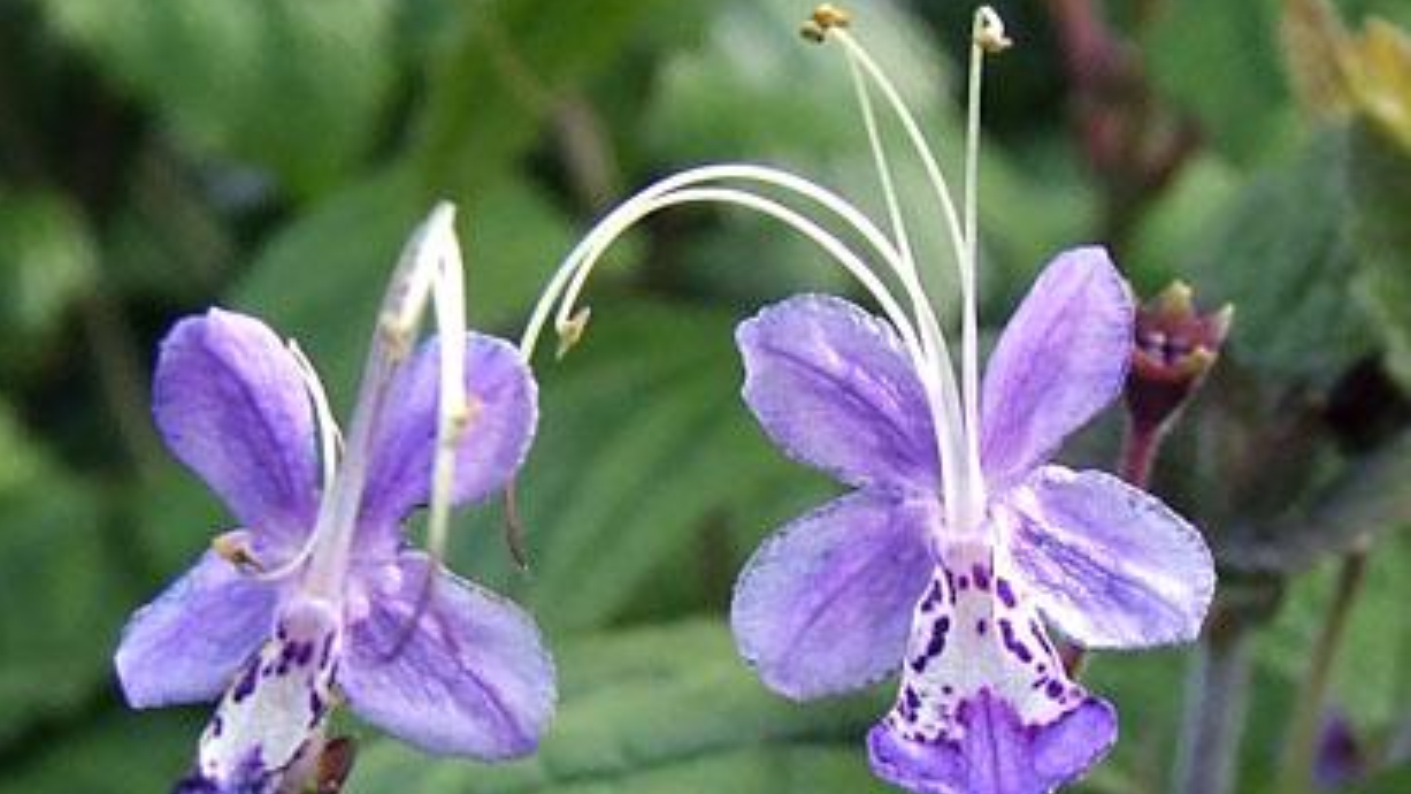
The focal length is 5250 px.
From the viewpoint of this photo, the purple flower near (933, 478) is 20 cm away.
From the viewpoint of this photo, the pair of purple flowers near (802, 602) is 20 cm away.
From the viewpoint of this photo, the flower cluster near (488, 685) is 19 cm away.
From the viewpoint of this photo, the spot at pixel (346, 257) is 31 cm away.
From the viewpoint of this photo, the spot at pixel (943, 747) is 19 cm away.
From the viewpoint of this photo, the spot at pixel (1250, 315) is 24 cm away.
